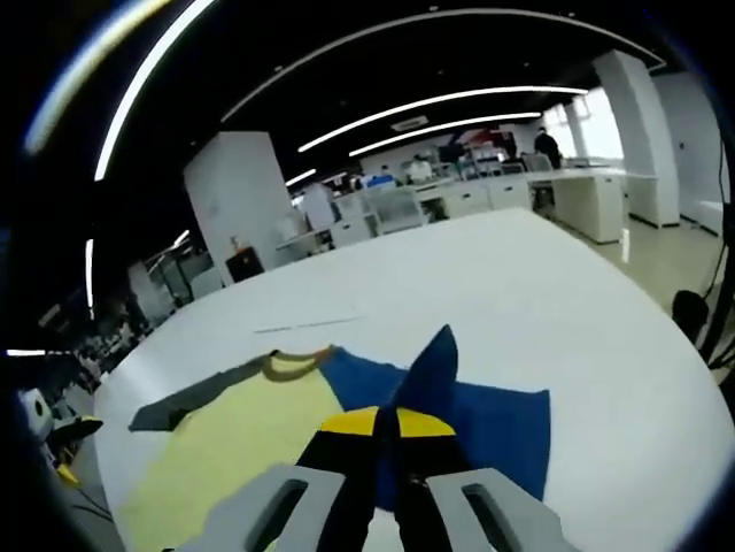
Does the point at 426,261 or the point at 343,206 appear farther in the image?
the point at 343,206

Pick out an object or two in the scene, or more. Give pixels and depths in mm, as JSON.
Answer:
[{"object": "collar", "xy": [293, 366], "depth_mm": 334}, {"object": "blue sleeve", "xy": [494, 420], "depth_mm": 166}, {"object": "grey sleeve", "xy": [190, 404], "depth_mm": 311}]

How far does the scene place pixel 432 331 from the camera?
307 millimetres

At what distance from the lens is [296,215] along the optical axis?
257.9 centimetres

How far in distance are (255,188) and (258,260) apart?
3.570 ft

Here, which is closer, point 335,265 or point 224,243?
point 335,265

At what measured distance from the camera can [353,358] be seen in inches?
12.04

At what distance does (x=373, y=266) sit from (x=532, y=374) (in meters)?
0.469

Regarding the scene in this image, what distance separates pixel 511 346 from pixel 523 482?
150 mm

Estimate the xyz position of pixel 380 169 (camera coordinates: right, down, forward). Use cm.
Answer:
(0.3, -301.7, 534.5)

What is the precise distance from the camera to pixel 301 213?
2601 mm

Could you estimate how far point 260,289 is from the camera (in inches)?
32.65

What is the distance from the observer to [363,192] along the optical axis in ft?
7.297

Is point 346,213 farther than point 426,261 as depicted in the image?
Yes

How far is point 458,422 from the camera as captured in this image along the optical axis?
178 mm

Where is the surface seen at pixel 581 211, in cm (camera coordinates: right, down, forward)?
(225.2, -94.0, 192.7)

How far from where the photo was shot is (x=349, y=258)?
754 millimetres

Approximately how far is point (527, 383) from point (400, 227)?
216.7cm
